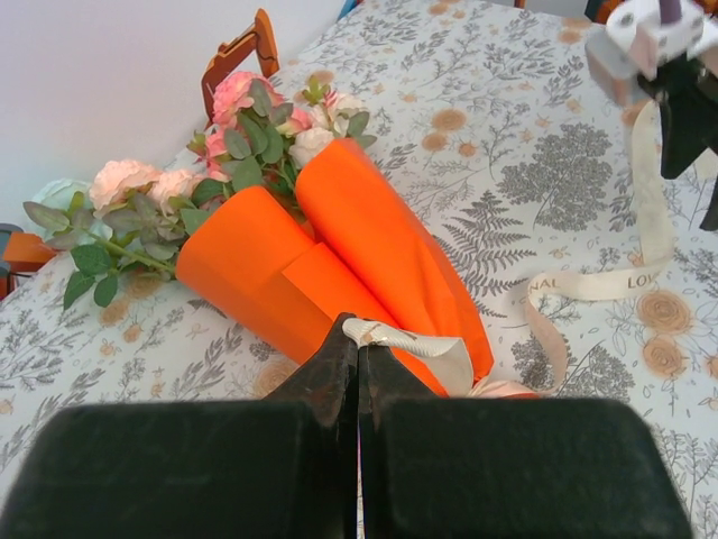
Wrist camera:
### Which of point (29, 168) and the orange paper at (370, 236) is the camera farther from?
Point (29, 168)

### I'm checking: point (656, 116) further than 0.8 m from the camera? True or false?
False

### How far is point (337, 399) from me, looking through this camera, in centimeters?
Around 7.8 cm

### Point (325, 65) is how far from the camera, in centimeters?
Around 62.5 cm

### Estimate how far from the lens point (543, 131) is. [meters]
Around 0.489 m

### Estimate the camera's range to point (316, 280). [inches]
Around 11.7 in

